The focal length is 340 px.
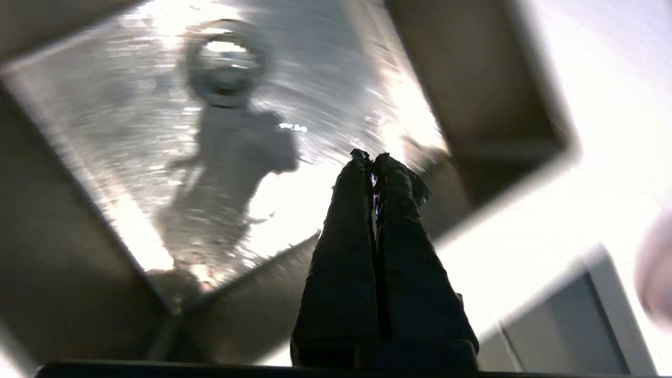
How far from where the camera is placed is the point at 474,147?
0.471m

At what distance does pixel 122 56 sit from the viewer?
441 millimetres

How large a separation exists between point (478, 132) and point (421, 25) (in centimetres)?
15.5

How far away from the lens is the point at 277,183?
0.508m

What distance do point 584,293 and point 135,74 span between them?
659 mm

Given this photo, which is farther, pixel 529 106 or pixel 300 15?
pixel 300 15

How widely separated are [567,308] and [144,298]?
2.007 feet

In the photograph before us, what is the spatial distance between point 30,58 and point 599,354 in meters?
0.857

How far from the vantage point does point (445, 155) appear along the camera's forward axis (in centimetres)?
54.4

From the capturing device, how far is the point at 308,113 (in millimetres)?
506

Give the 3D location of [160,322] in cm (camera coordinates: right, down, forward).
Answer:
(-24.3, 17.5, 47.2)

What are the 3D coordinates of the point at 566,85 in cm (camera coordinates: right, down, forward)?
(22.9, -11.0, 33.9)

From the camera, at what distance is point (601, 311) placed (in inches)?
17.28

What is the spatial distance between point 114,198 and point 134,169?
0.046 meters

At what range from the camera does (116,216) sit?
1.518 feet

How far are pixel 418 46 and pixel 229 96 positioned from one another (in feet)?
0.882

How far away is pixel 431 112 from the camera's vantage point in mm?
524

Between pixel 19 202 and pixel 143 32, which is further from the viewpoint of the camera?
pixel 143 32

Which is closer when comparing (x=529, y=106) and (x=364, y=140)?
(x=529, y=106)

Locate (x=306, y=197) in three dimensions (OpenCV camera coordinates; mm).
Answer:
(-46, 3, 519)

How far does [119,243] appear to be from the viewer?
0.467 metres
